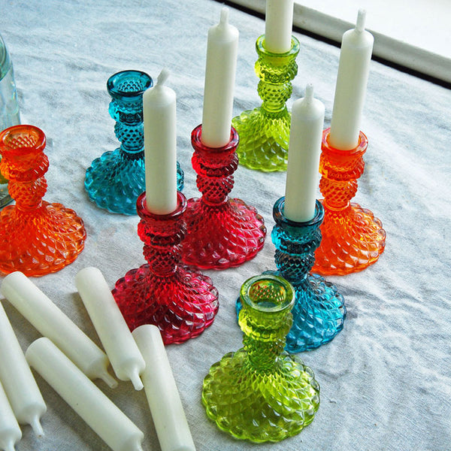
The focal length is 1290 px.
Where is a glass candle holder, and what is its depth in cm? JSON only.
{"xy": [262, 370], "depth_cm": 86.4}
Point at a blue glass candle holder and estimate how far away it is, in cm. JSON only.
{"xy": [307, 286], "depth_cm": 92.9}
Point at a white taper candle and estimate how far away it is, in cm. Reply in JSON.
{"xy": [161, 147], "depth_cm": 85.8}
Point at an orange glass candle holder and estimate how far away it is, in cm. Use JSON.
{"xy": [345, 216], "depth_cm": 99.6}
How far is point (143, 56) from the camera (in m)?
1.221
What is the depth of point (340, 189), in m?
0.969
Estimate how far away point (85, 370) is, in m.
0.889
